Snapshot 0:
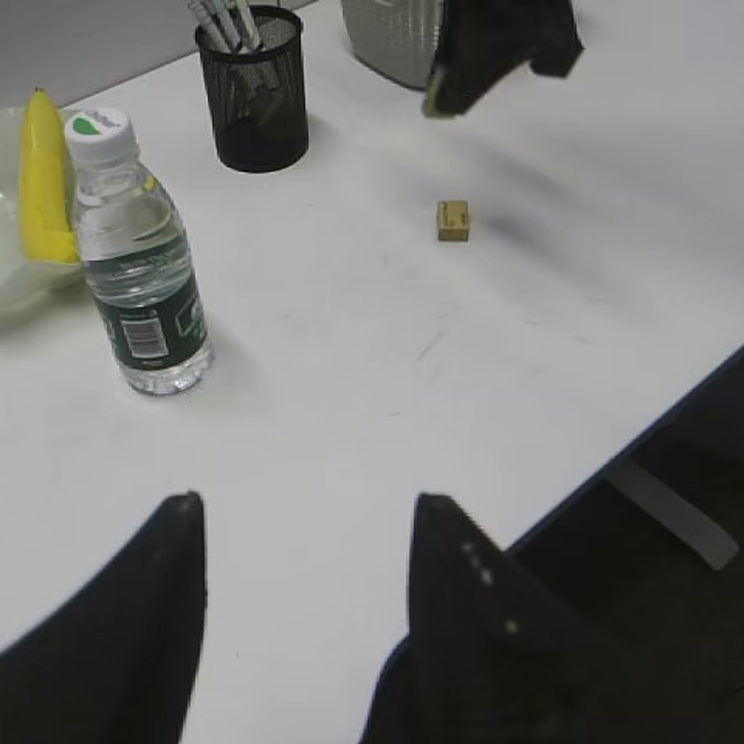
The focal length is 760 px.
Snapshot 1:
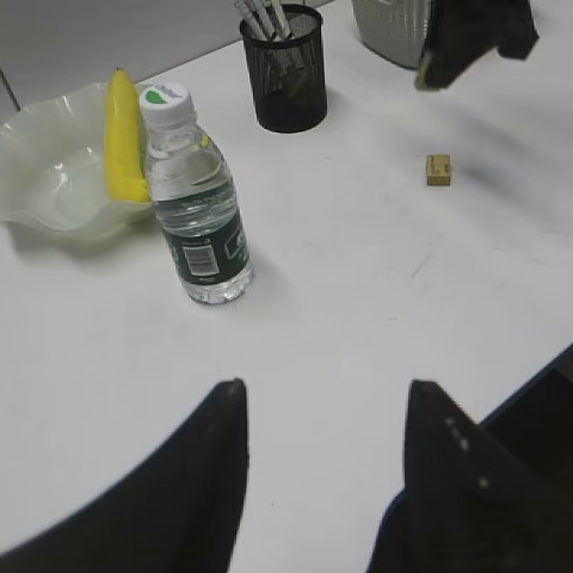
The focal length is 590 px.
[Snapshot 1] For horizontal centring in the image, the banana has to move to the right.
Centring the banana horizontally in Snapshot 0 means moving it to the right.
